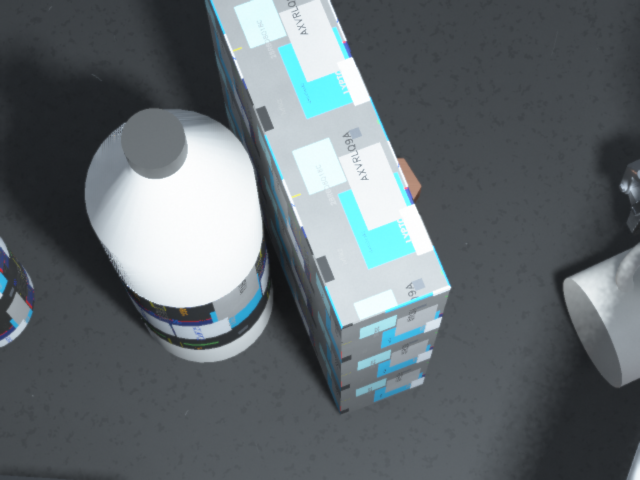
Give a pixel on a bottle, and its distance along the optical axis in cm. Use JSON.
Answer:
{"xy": [184, 231], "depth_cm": 77.2}

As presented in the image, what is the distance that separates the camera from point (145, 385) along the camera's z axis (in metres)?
1.012

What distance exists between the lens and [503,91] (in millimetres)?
1064

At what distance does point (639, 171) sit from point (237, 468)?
32.2cm

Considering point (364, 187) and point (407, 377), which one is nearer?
point (364, 187)

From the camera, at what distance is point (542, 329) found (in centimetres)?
101.9

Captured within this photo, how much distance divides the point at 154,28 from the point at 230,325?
25.1 centimetres

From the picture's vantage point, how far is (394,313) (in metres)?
0.768

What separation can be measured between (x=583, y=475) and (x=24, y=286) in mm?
374

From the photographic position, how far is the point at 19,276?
97.4 cm

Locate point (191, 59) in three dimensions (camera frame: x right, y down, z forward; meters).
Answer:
(-0.088, -0.124, 1.073)

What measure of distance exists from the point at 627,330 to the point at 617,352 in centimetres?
1.4

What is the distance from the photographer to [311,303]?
2.917ft

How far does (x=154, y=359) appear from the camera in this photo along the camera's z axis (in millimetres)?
1016

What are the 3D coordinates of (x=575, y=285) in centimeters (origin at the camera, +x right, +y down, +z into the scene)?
(15.4, 2.7, 93.9)

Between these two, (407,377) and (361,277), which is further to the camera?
(407,377)

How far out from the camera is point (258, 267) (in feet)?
2.926

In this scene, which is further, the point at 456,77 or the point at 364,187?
the point at 456,77
